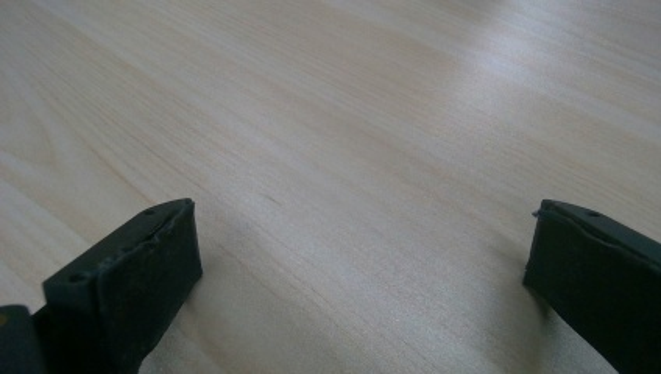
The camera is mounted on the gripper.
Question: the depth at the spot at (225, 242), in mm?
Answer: Close to 104 mm.

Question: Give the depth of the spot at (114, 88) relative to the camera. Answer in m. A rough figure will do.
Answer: 0.14 m from the camera.

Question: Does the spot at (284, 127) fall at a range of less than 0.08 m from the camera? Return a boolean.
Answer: false

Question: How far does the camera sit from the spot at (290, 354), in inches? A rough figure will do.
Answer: Estimated at 3 in.

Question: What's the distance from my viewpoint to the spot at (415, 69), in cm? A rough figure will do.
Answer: Estimated at 14 cm.

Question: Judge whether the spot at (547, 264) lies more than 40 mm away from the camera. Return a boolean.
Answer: true

